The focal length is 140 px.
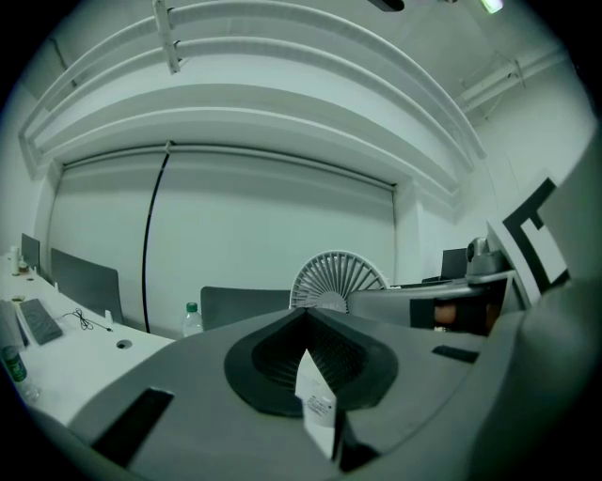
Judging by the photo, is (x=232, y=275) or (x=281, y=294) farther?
(x=232, y=275)

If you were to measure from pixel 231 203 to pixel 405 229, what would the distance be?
1.249 m

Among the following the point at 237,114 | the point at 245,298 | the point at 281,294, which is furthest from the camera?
the point at 237,114

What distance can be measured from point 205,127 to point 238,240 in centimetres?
68.8

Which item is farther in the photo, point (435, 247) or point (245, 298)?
point (435, 247)

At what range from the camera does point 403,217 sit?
3.327 ft

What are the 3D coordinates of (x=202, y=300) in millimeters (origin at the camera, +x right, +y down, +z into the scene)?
(-353, 217, 417)

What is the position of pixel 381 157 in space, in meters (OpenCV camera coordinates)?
(0.546, -0.568, 0.837)

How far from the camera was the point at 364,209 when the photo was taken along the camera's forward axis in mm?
996

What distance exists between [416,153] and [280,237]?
129.4 centimetres

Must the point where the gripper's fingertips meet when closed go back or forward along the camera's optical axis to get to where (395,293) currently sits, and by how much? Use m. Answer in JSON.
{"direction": "back", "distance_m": 0.022}

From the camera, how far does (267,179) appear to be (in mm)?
820

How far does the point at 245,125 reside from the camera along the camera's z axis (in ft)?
2.029

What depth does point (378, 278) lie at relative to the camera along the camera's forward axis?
12.1 cm

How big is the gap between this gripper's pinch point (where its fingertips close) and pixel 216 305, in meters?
0.485

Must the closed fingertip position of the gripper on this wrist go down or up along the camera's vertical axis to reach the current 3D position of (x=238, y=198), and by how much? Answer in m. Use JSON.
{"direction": "up", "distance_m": 0.284}

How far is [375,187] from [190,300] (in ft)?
4.941

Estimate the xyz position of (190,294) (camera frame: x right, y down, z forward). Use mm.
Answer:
(-621, 310, 636)

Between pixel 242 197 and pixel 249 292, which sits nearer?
pixel 249 292

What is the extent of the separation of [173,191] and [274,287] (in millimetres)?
840

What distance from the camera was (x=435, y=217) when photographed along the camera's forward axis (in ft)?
3.348

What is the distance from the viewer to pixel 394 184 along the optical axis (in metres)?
1.095

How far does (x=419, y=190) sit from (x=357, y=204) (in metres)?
0.594

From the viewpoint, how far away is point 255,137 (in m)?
0.713

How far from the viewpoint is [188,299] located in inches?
24.79

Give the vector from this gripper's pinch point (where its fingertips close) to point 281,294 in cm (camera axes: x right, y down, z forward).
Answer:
(-8.7, 15.6, 39.6)

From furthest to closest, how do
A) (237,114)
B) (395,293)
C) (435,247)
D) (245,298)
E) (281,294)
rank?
(435,247)
(237,114)
(281,294)
(245,298)
(395,293)
